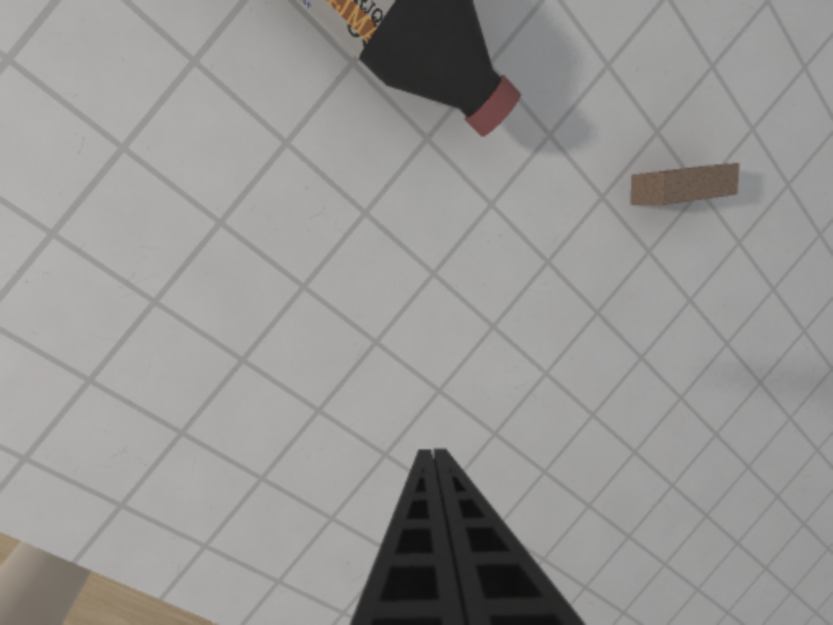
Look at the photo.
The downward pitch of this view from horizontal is 70°.
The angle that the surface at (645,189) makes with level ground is 90°.
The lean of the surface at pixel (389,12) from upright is 60°.
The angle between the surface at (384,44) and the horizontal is 54°.
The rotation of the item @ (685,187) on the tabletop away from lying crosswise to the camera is 7°.
